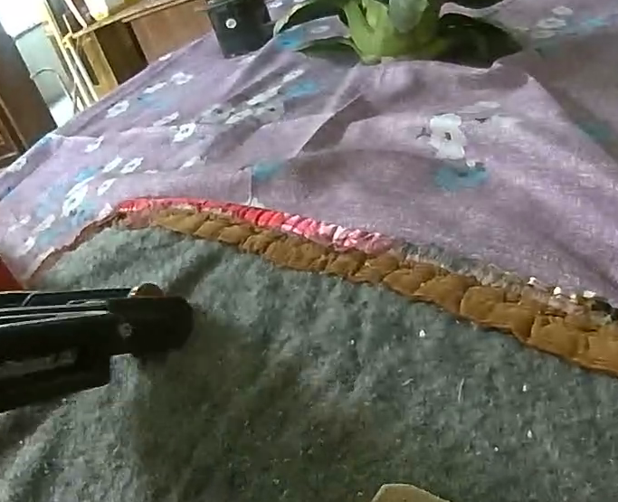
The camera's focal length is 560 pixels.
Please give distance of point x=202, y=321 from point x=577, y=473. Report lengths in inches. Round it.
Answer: 6
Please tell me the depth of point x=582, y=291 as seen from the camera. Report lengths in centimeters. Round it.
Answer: 16
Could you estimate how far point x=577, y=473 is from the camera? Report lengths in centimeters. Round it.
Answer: 11
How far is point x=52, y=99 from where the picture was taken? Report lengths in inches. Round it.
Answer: 158
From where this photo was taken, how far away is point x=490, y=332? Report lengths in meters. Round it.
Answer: 0.16
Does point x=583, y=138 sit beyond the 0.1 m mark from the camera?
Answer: yes
